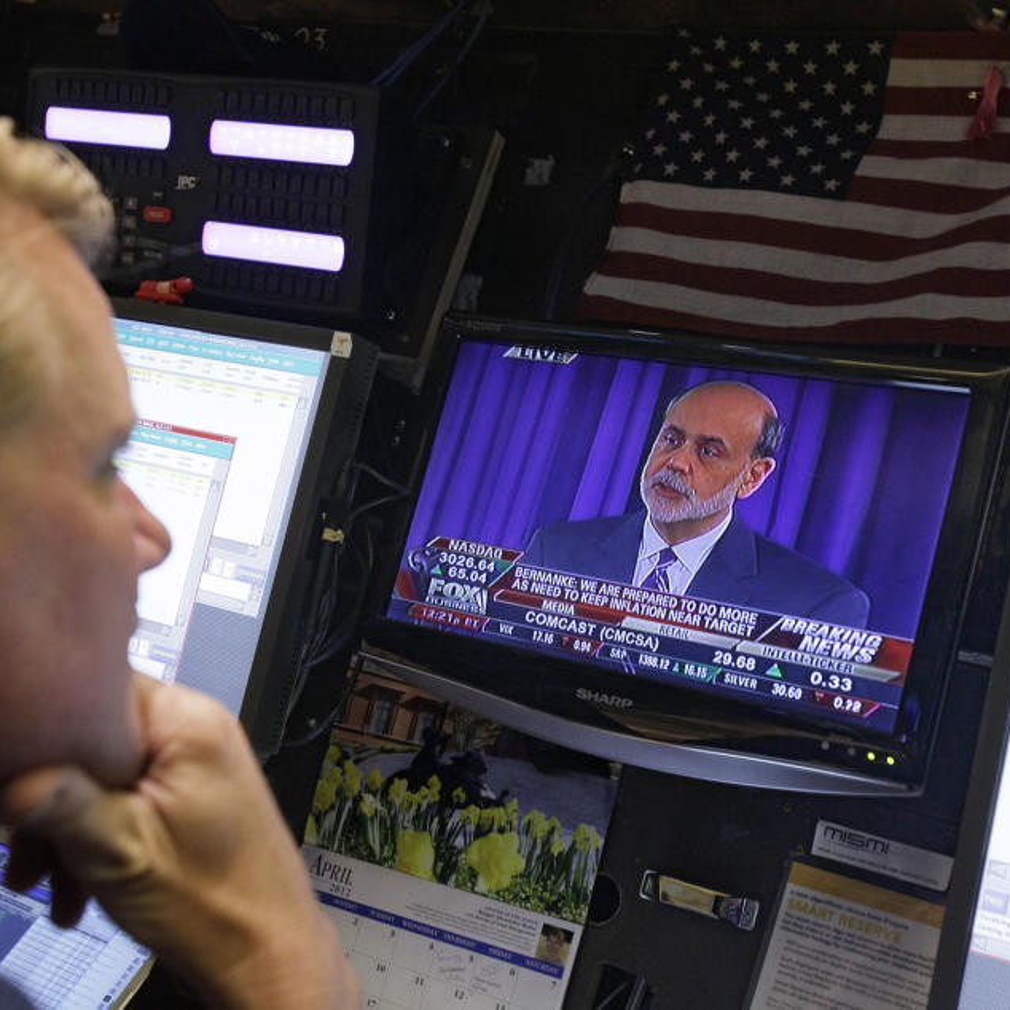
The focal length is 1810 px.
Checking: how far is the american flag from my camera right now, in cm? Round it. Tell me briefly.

The camera is 172 centimetres from the american flag.

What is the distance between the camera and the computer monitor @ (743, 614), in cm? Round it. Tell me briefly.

Its depth is about 154 centimetres.

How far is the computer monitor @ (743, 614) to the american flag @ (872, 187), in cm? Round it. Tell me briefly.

roughly 46 centimetres

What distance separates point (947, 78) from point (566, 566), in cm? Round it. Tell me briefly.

Roughly 58 centimetres.

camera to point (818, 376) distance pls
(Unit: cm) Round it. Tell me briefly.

157 centimetres.

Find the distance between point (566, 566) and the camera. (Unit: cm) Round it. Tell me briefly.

Maybe 161 centimetres.

